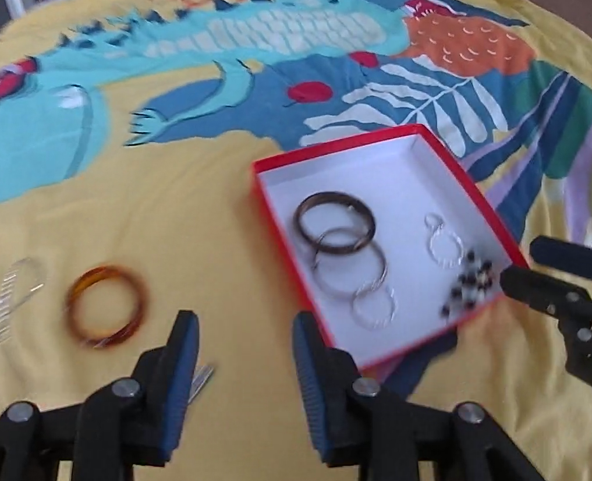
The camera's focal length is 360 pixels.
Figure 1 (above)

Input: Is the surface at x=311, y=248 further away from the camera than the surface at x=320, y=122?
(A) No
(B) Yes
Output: (A)
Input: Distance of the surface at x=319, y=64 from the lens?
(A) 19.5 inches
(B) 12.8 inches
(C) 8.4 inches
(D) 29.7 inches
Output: (A)
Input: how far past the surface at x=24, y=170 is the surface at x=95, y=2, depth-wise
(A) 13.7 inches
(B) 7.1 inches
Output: (A)
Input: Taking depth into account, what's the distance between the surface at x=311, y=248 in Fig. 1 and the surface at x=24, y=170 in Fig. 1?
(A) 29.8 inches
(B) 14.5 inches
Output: (B)
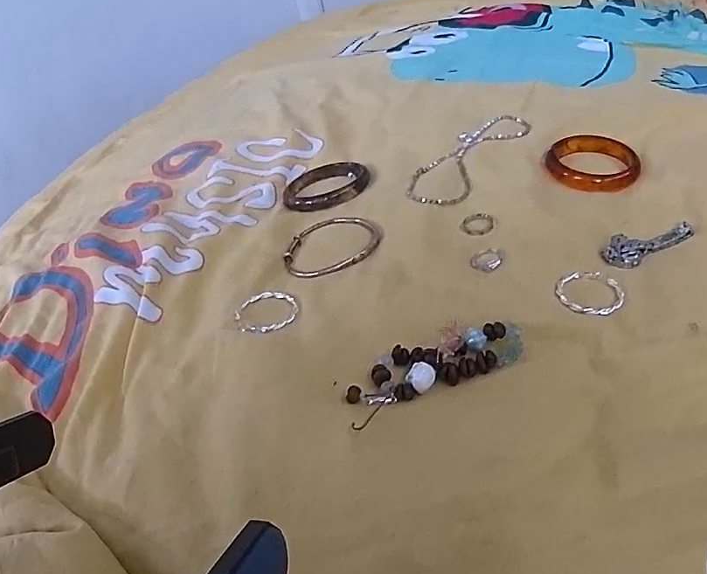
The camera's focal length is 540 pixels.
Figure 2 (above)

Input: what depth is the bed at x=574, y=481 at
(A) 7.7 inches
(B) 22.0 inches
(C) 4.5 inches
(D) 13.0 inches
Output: (A)
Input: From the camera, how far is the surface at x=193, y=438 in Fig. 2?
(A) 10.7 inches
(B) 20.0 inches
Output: (A)
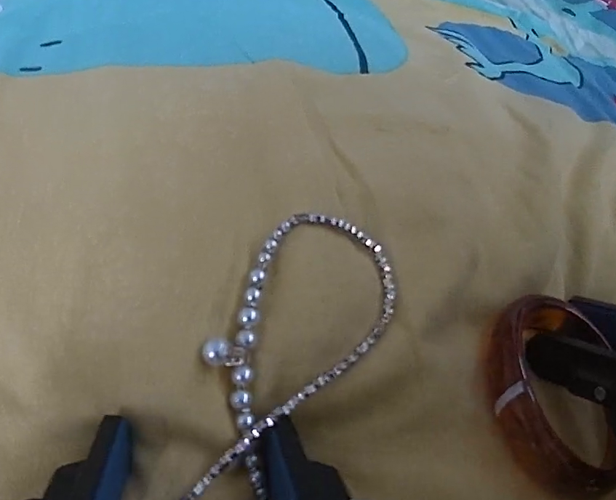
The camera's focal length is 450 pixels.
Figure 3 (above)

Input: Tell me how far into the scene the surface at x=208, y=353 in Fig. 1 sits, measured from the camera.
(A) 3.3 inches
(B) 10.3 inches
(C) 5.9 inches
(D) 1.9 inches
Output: (B)
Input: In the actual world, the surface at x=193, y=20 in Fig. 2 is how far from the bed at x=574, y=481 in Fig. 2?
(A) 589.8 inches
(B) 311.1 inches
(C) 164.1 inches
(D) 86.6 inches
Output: (D)
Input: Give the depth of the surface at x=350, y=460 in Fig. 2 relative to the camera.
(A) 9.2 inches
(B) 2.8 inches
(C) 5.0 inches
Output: (A)
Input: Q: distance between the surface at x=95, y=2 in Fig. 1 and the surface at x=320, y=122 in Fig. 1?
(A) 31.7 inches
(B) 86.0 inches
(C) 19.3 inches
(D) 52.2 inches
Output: (A)
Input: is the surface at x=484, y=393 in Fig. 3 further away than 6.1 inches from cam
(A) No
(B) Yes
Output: (A)
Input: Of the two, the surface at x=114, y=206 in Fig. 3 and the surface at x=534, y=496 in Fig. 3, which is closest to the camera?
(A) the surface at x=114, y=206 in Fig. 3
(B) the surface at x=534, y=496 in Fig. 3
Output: (B)
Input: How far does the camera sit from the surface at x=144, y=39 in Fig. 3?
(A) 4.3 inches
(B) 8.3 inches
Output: (B)
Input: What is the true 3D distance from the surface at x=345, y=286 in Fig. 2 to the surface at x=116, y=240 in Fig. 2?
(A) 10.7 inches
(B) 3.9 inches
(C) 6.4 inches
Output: (A)
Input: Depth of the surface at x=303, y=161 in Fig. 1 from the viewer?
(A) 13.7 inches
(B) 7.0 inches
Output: (A)
